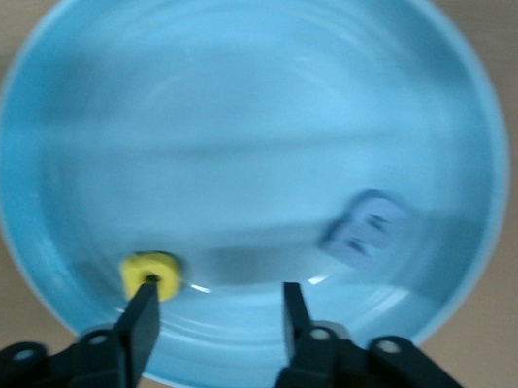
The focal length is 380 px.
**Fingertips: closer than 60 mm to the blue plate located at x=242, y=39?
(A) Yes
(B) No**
(B)

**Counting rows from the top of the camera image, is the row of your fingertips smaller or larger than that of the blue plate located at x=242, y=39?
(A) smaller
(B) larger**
(B)

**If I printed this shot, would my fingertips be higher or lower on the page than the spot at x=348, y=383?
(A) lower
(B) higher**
(B)

